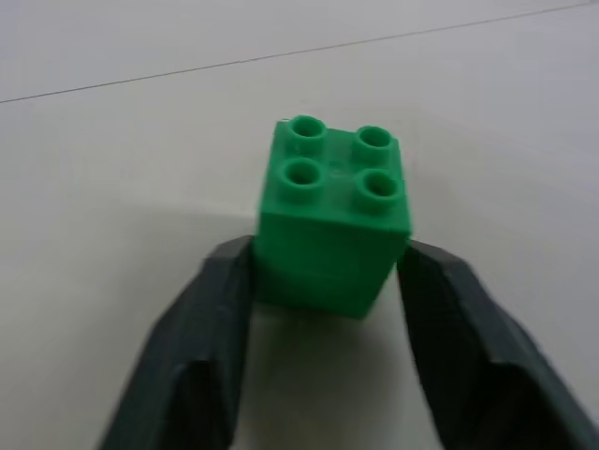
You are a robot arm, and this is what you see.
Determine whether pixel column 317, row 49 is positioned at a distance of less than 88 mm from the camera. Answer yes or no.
No
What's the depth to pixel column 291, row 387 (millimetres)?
Roughly 85 mm
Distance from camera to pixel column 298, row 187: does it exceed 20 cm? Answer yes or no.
No
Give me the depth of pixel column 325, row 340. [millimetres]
Roughly 90 mm
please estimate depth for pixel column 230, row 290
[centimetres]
Roughly 7.2 cm
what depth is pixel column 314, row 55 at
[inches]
Roughly 7.0 in
